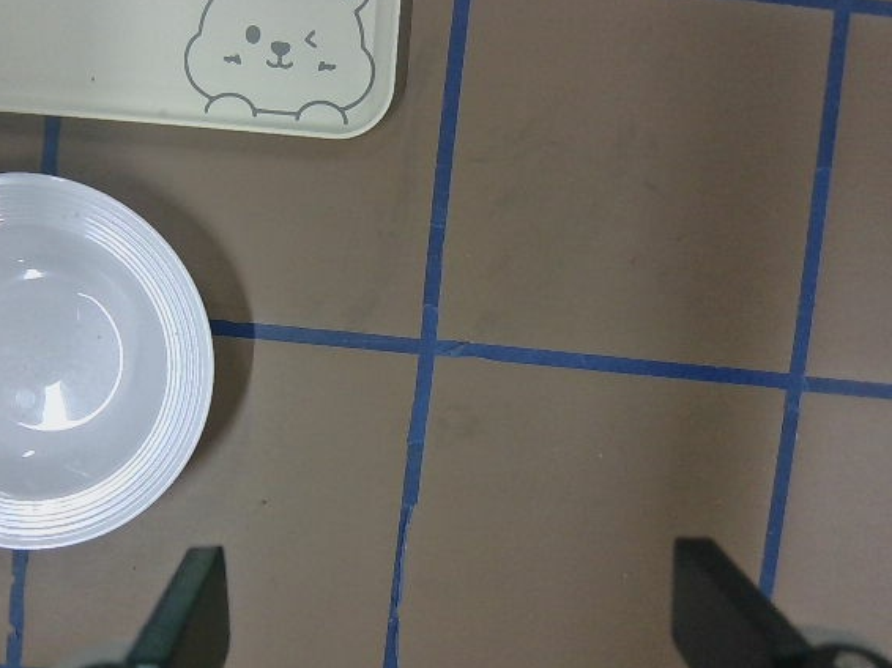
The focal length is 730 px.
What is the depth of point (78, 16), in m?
0.446
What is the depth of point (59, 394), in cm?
46.0
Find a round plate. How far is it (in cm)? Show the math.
Location: (49, 341)
Edges: (48, 177), (48, 547)
Size in pixels = 547 - 177 = 370 px
Real size ~ 22.2 cm
Distance from the camera = focal length * real size / size in pixels = 730 * 22.2 / 370 = 43.8 cm
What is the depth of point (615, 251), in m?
0.463
